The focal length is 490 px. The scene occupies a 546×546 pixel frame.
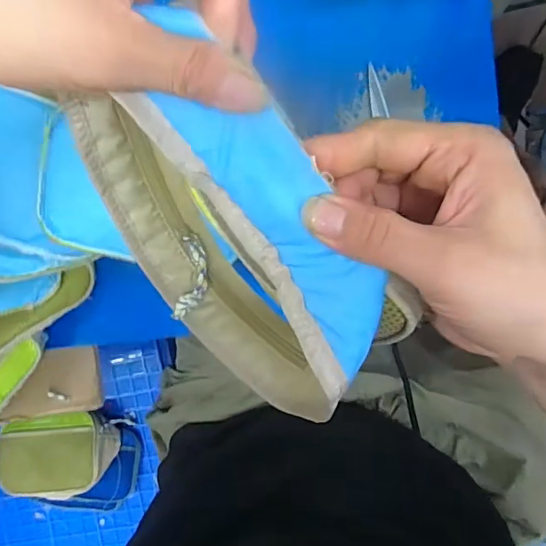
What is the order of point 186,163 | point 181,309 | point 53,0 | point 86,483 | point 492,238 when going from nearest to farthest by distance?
point 53,0, point 492,238, point 186,163, point 181,309, point 86,483

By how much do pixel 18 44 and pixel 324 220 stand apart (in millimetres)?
126

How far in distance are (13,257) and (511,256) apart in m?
0.44

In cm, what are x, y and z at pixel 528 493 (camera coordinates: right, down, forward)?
(25.9, 22.4, 48.8)

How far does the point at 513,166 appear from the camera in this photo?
0.20 m

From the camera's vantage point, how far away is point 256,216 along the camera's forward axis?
226 millimetres

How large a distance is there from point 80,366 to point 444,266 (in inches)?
19.10

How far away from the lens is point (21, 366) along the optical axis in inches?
19.79

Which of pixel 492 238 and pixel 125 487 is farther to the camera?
pixel 125 487

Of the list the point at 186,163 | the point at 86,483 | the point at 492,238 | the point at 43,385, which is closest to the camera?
the point at 492,238

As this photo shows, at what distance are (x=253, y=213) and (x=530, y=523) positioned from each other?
1.550 ft

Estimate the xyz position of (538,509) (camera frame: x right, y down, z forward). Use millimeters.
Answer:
(271, 242, 490)

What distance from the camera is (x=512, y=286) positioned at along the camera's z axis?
0.19 m

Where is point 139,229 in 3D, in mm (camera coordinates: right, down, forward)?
(-88, -28, 328)

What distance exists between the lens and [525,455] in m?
0.48

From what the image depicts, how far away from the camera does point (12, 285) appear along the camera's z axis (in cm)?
47.0

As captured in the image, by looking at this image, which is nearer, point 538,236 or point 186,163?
point 538,236

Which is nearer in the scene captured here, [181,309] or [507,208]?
[507,208]

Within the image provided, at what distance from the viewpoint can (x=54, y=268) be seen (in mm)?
484

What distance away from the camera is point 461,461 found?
49.9 centimetres

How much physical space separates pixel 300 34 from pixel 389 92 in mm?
170

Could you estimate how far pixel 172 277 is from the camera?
1.129 feet

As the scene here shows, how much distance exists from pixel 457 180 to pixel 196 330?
20.2 centimetres
